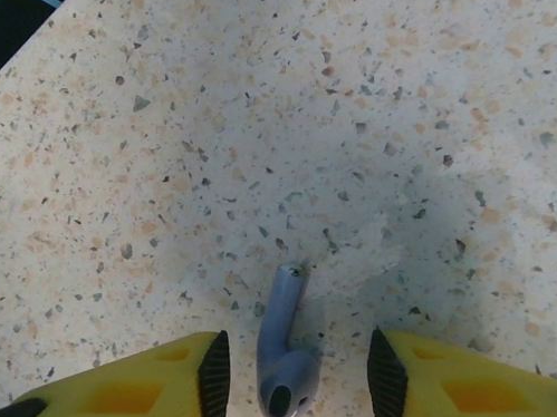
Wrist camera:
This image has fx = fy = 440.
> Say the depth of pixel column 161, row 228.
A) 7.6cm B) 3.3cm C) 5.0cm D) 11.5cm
D) 11.5cm
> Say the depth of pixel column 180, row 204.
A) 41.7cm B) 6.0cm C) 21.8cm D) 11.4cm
D) 11.4cm
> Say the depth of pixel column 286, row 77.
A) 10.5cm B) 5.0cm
A) 10.5cm
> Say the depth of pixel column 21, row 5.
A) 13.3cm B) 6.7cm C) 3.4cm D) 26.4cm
A) 13.3cm
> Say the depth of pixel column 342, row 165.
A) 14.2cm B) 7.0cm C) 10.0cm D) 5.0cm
C) 10.0cm
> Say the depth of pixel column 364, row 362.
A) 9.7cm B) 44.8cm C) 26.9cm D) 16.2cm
A) 9.7cm
